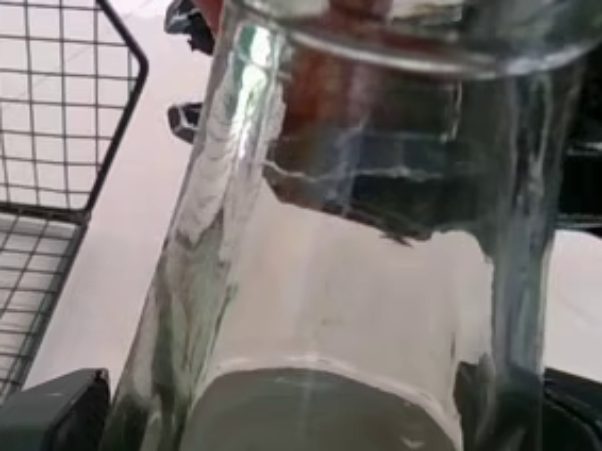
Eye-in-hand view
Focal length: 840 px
<question>How far from the camera would you say point x=249, y=11 is in cm?</question>
<answer>7.2 centimetres from the camera.</answer>
<question>Which sits in front relative to the camera, point x=77, y=235 or point x=539, y=264?</question>
<answer>Should be point x=539, y=264.</answer>
<question>Find the distance between point x=158, y=313 and the camera. In cm, please.</question>
<answer>7.9 centimetres.</answer>
<question>i need the depth for point x=252, y=5
In cm, please.</question>
<answer>It's 7.1 centimetres away.</answer>
<question>Range to point x=596, y=154 in cm?</question>
<answer>Maybe 14.7 centimetres.</answer>
<question>What is the depth value of point x=196, y=162 in cm?</question>
<answer>Around 8.0 centimetres.</answer>
